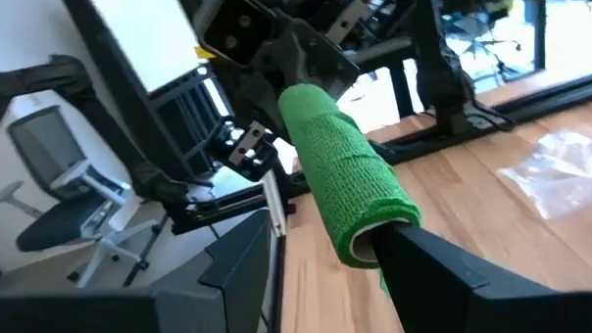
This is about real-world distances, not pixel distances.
Prompt: If I drew a straight line from the point at x=60, y=173 to the point at x=90, y=266, how long would it be? Reply in plain English.
Response: My estimate is 0.64 m.

Prompt: Length of the straight line joining the point at x=63, y=260 and the point at x=86, y=107? Reply in plain English.
Response: The distance is about 2.51 m.

Prompt: how much further back is the point at x=63, y=260 compared to the point at x=86, y=107
Reply in plain English.
Response: Around 1.88 m, I think.

Prompt: What's the z-distance of the point at x=214, y=175 from the camera? Reply in plain English.
Response: Roughly 2.68 m from the viewpoint.

